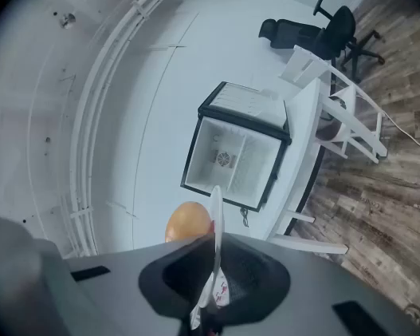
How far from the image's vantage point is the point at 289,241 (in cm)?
48.8

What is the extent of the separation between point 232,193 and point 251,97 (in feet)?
1.973

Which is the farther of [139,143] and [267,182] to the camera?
[139,143]

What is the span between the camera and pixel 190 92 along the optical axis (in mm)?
1245

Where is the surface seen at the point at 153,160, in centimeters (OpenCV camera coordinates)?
(-67.8, -9.1, 141.1)

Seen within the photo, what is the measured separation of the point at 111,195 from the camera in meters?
1.616

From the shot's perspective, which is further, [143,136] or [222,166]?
[143,136]

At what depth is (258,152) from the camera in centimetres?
75.6

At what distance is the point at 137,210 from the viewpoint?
1541mm

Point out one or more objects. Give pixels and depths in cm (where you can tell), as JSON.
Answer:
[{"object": "food", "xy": [188, 220], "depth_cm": 13.9}, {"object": "plate", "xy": [216, 216]}, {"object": "open fridge", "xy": [238, 155]}]

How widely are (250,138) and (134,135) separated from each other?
145.4cm

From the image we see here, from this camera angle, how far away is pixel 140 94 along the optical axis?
1.352 metres

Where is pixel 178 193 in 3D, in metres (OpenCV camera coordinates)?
(-0.370, 0.299, 1.393)

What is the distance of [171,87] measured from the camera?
1278mm

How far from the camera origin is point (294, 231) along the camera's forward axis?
3.629 ft

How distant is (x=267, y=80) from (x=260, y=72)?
15.9 cm

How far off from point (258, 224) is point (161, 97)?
1.612 m

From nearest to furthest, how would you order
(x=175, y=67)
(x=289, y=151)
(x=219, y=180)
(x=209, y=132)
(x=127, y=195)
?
(x=289, y=151) < (x=209, y=132) < (x=219, y=180) < (x=175, y=67) < (x=127, y=195)
